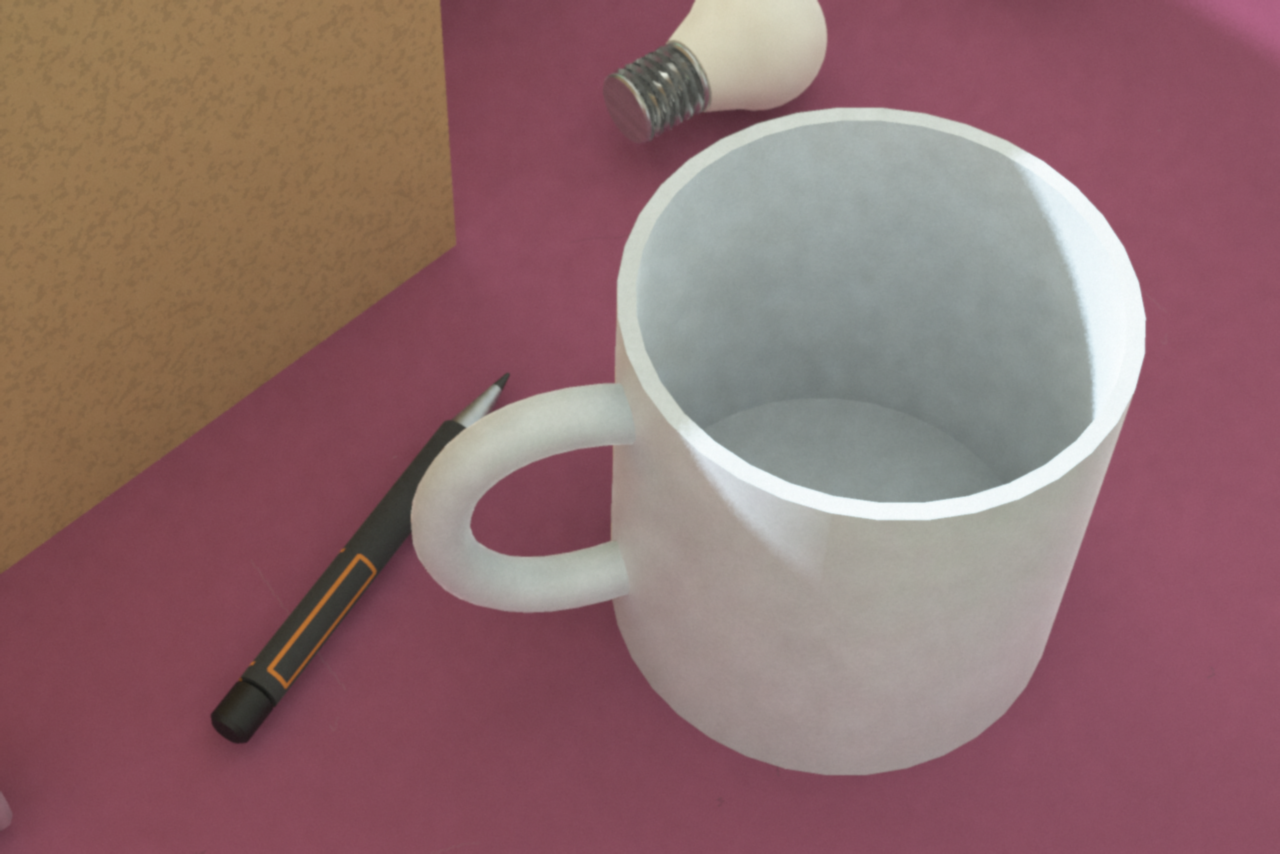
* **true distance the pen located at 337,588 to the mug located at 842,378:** 4.2 inches
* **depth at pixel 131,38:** 13.9 inches
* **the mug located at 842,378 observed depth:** 17.0 inches
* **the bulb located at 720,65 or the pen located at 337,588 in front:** The pen
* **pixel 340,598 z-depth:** 15.9 inches
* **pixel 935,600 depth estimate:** 13.7 inches
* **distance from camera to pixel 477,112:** 19.2 inches
